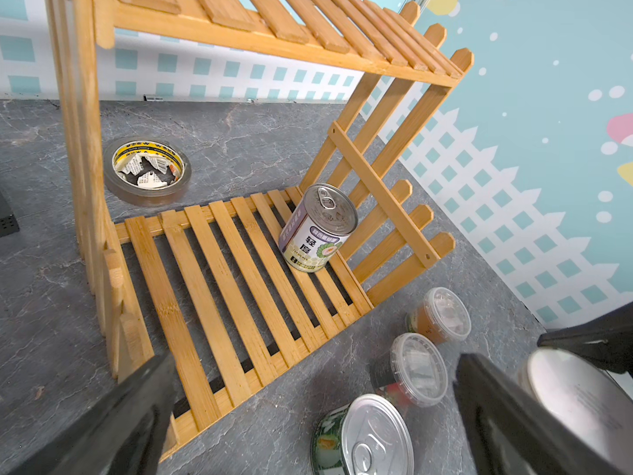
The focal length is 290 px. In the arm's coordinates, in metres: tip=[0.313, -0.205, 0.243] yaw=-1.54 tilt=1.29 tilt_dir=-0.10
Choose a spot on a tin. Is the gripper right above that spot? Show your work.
Tin: pixel (321, 225)
Spot straight below the gripper: (196, 466)
Offset right in the picture ≈ 0.069 m
Offset up in the picture ≈ 0.192 m
Picture right, in the arm's axes = (cos(yaw), sin(yaw)) = (cos(-1.54), sin(-1.54)) = (0.031, -1.000)
Picture up, in the arm's axes = (-sin(yaw), cos(yaw)) = (1.000, 0.031)
Move = offset right × picture right + offset up × picture up = 0.069 × (0.031, -1.000) + 0.192 × (1.000, 0.031) = (0.194, -0.063) m
Target = tip + move = (0.313, -0.205) + (0.194, -0.063) = (0.507, -0.268) m
Length of the move = √(0.194² + (-0.063)²) = 0.204 m
Lined up (within 0.02 m)? 0.204 ≥ 0.02, so no
